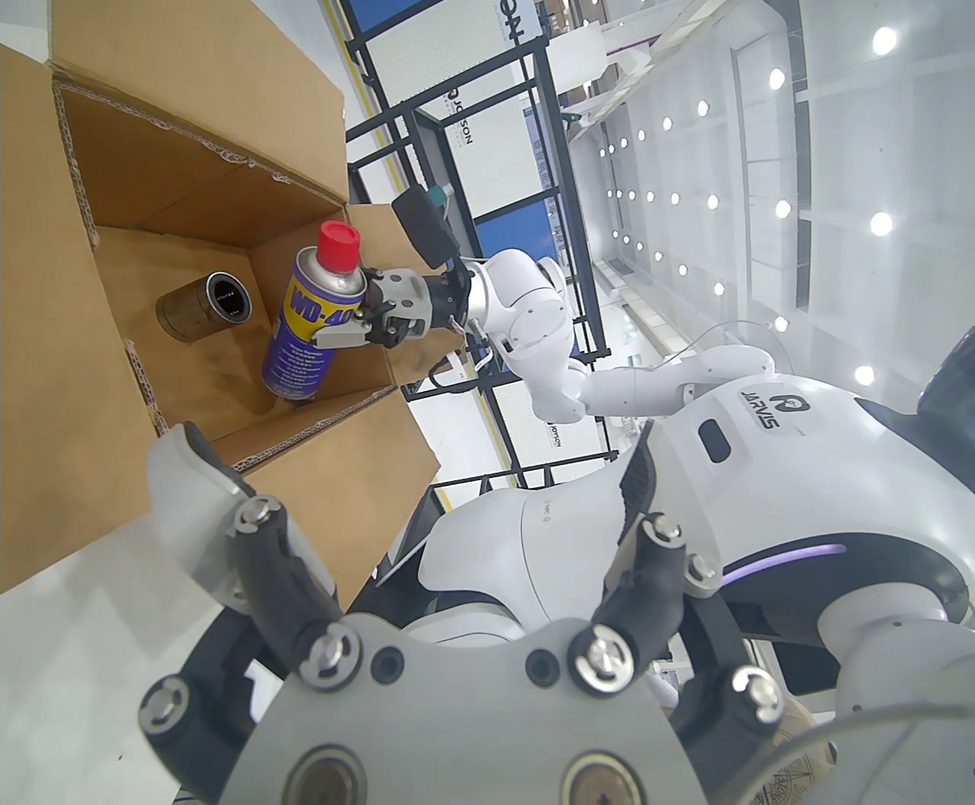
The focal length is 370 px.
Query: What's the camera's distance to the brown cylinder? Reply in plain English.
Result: 322mm, roughly.
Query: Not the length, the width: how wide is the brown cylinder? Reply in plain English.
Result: About 49mm.
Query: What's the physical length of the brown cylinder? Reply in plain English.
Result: Around 86mm long.
